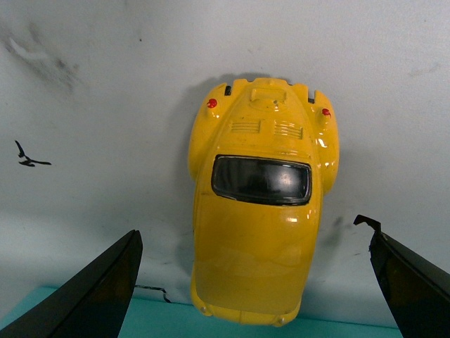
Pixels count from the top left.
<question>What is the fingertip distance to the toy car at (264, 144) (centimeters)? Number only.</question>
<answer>4.0</answer>
